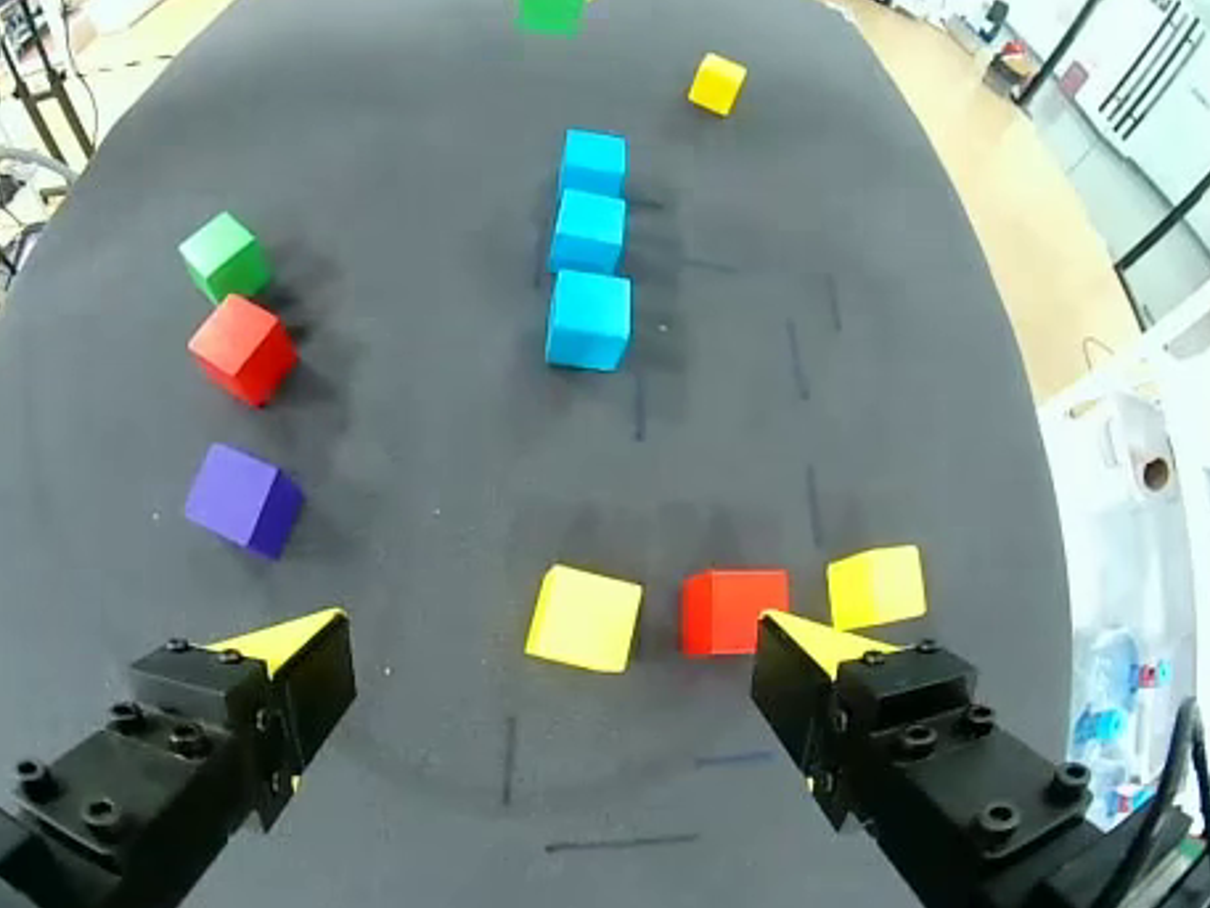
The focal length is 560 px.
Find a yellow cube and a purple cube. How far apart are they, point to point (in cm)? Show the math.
Yellow cube: pixel (589, 612), depth ≈ 17.3 cm
Purple cube: pixel (247, 501), depth ≈ 16.6 cm
Difference in the image plane ≈ 12.1 cm
Depth difference = 17.3 - 16.6 = 0.7 cm
Straight-line distance = √(difference in the image plane² + depth difference²) = √(12.1² + 0.7²) = 12.1 cm
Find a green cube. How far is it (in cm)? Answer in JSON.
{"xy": [223, 255], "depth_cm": 20.2}
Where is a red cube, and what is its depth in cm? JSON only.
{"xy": [242, 342], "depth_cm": 18.8}
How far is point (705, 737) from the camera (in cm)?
18.8
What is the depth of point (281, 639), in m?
0.083
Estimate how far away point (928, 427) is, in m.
0.265
